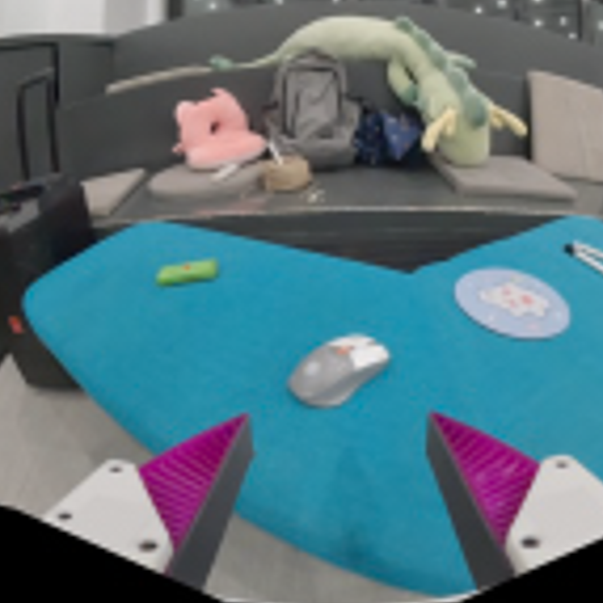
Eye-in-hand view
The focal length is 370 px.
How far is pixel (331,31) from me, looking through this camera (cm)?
119 centimetres.

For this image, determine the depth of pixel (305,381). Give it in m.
0.40 metres.

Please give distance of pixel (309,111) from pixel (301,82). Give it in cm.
12 centimetres.

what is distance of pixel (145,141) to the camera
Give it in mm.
1340 millimetres.

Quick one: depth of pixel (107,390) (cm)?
43 centimetres.

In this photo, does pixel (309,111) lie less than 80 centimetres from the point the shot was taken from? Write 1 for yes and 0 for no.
0

